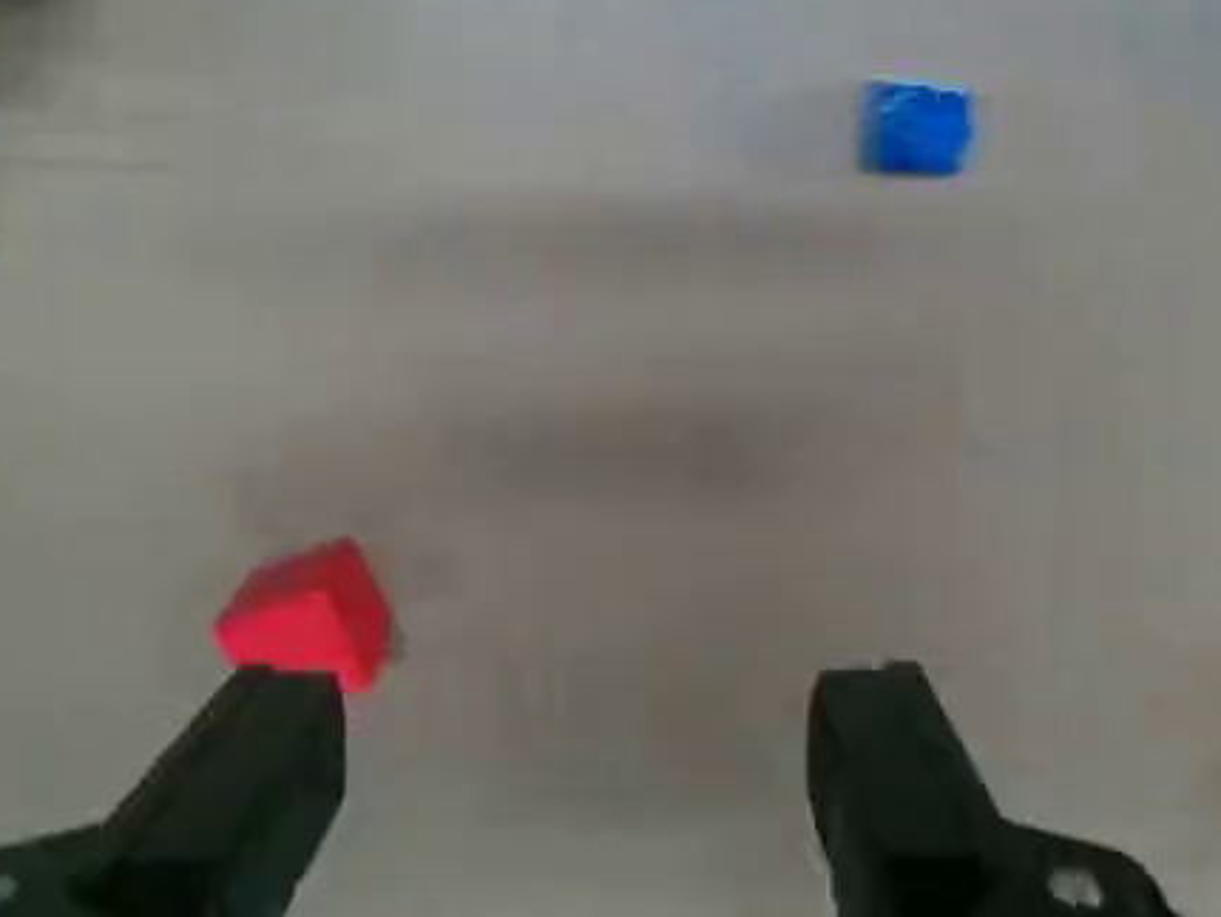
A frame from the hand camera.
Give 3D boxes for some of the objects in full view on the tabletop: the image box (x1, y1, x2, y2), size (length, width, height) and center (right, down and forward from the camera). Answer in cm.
1. blue cube: [860, 79, 974, 176], [3.4, 3.0, 4.6], [11.3, -12.3, 40.0] cm
2. red block: [216, 539, 392, 693], [6.2, 4.1, 5.2], [-11.9, 5.7, 46.3] cm

